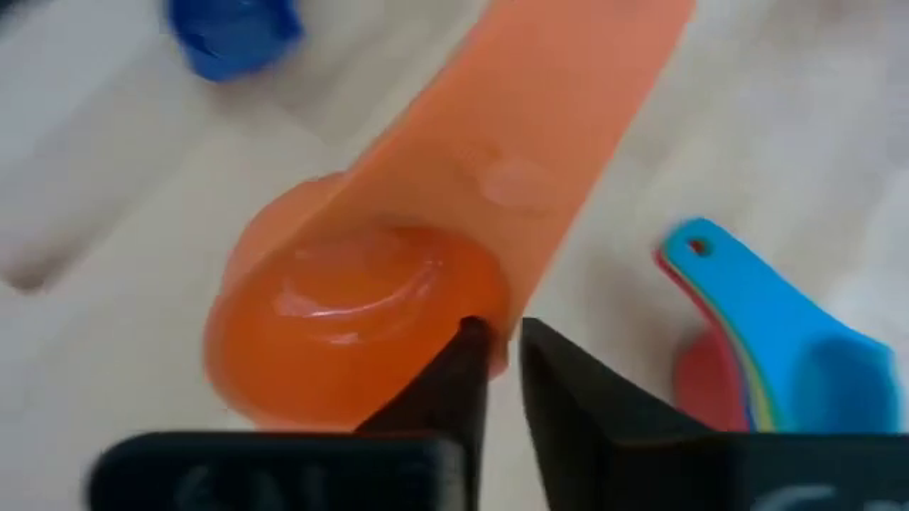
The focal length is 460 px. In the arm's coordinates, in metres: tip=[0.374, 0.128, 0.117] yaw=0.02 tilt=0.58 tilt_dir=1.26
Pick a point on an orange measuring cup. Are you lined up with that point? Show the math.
Orange measuring cup: pixel (402, 246)
Spot straight below the gripper: (428, 340)
Offset right in the image: about -0.024 m
Offset up in the image: about 0.021 m
Image right, in the arm's axes = (cos(yaw), sin(yaw)) = (cos(0.02), sin(0.02)) = (1.000, 0.020)
Image up, in the arm's axes = (-sin(yaw), cos(yaw)) = (-0.020, 1.000)
Move = offset right * image right + offset up * image up = -0.024 * (1.000, 0.020) + 0.021 * (-0.020, 1.000) = (-0.024, 0.021) m
Target = tip + move = (0.374, 0.128) + (-0.024, 0.021) = (0.350, 0.149) m
Length of the move = sqrt((-0.024)^2 + 0.021^2) = 0.032 m
Lined up (within 0.02 m)? 0.032 >= 0.02, so no
